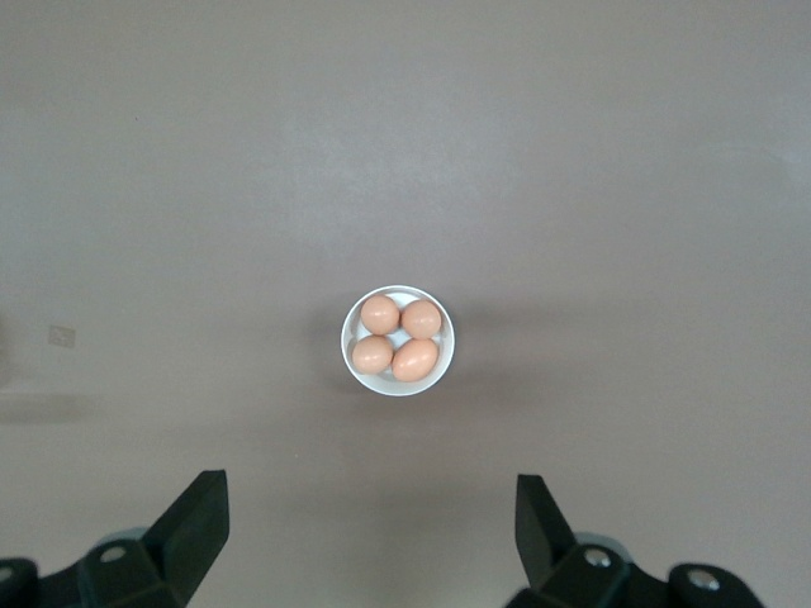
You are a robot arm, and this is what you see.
> Does the egg near [415, 360] fit in 70 mm of space side to side?
yes
> Planning a pinch grasp on the bowl near [382, 383]: how wide is it (millimetres)? Roughly is fine. Number only.
121
> Next, the distance between the egg near [415, 360] and the bowl near [382, 383]. Use millimetres. Roughly is fine. Number only.
46
